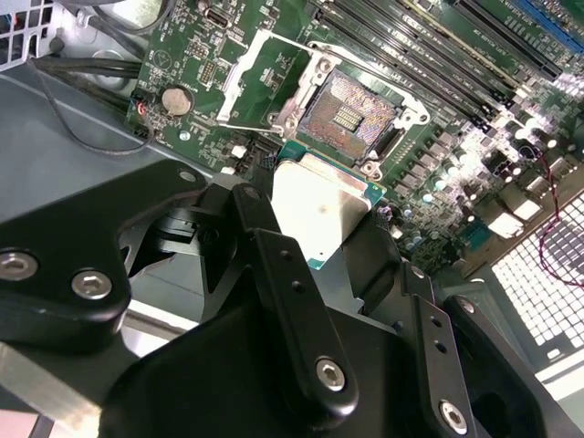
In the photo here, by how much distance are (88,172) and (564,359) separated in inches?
12.20

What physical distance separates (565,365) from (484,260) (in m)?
0.104

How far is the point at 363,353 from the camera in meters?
0.084

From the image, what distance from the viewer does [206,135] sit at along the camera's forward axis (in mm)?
275

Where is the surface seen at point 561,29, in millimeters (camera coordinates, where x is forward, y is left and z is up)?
(223, -169, 116)

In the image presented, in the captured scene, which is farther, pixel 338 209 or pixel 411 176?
pixel 411 176

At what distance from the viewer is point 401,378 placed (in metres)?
0.082

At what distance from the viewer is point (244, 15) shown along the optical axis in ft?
0.744

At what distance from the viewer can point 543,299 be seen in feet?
0.806

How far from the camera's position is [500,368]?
0.321 feet

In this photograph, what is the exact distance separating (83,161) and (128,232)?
17.6 cm

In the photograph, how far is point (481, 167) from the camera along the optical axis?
0.933ft

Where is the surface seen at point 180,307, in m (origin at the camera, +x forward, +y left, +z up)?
(0.175, 0.054, -0.044)

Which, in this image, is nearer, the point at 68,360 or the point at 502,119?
the point at 68,360

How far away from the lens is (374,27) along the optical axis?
0.743 ft

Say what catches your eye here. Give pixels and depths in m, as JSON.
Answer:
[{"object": "cpu cover", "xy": [235, 85], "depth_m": 0.203}]

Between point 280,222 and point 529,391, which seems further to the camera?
point 280,222

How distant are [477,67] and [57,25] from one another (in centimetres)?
28.6
